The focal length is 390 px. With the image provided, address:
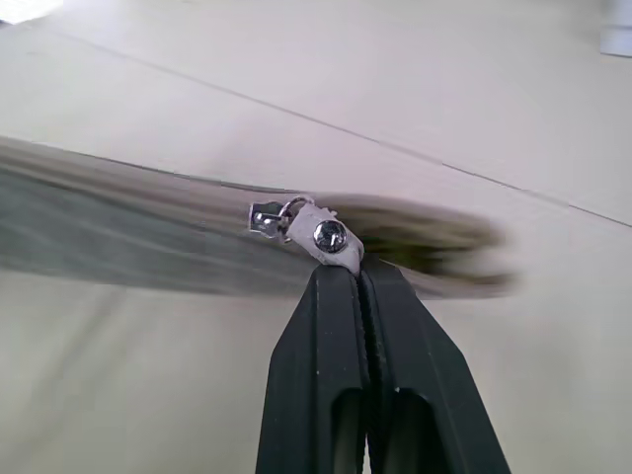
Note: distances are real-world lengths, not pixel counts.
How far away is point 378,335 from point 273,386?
0.77 inches

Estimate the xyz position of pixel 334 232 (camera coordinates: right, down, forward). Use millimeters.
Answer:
(5, -1, 90)

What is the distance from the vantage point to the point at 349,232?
92 mm

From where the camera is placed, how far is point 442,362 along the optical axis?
62 millimetres

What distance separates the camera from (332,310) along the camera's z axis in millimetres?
70

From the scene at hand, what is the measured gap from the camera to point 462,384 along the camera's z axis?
0.060 meters

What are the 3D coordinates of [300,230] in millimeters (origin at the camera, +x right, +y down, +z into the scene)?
(-2, -2, 94)

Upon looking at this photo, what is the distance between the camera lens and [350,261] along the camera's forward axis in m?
0.086

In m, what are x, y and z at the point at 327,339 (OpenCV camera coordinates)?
(0.003, 0.017, 0.064)

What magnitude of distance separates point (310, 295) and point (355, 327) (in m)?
0.012

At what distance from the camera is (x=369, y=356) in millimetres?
66

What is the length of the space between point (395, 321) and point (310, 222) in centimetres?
3.5

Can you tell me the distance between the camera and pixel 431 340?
0.213 ft

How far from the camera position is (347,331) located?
0.066 meters

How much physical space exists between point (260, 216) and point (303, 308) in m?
0.038

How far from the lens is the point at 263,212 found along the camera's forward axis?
10.3 cm
